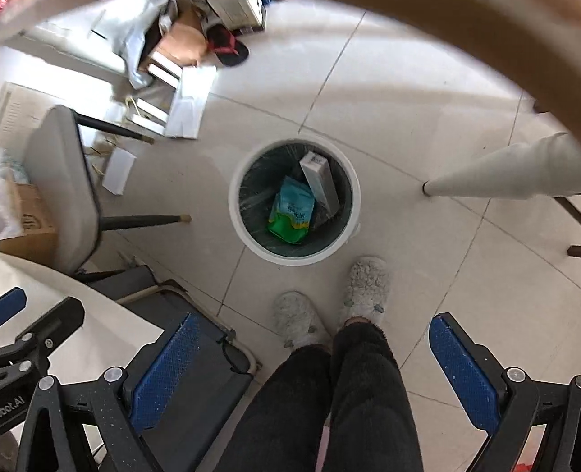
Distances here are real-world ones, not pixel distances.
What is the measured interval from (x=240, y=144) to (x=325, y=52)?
40.0 cm

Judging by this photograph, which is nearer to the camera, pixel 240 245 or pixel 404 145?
pixel 404 145

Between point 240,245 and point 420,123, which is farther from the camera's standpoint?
point 240,245

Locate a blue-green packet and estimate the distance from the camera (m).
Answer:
[292, 211], 0.634 m

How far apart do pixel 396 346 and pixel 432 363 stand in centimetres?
14.8

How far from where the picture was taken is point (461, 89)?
64.8 cm

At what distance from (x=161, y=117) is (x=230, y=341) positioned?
2.545ft

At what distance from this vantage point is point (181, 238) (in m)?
0.886

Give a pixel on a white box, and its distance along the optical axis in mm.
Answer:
(321, 180), 552 mm

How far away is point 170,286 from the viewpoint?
85.6cm

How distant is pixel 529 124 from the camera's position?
0.598m

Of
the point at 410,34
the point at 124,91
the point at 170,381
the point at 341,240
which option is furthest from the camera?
the point at 124,91

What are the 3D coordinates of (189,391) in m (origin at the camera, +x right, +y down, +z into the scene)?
(-0.246, 0.364, 0.550)

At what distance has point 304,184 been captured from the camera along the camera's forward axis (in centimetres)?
66.6

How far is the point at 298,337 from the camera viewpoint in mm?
707

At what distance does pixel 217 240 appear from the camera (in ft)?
2.805

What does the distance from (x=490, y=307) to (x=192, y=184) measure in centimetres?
103.6

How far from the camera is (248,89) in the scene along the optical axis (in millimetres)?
796

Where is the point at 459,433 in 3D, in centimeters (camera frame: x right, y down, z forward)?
(64.1, 78.1, 72.5)
